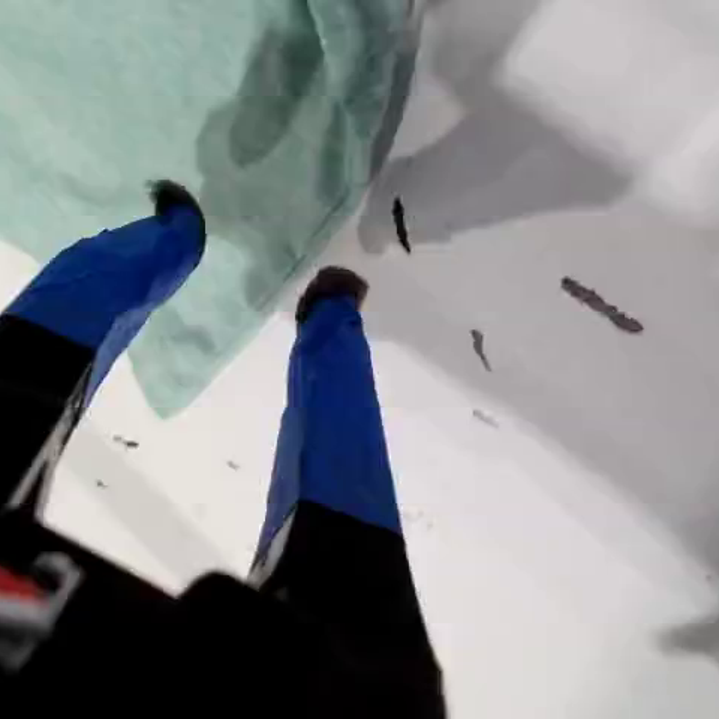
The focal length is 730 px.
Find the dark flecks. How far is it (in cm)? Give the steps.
Pixel: (599, 303)
Edge pixels: (562, 280), (641, 332)
Span in pixels = √((641 - 562)² + (332 - 280)²) = 95 px
Real span ≈ 2.0 cm
Depth = focal length · real span / span in pixels = 730 · 2.0 / 95 = 15.4 cm
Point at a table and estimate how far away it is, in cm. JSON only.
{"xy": [607, 495], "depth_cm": 18.5}
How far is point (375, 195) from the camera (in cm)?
17.5
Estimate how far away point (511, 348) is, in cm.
17.8
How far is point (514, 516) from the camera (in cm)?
20.4
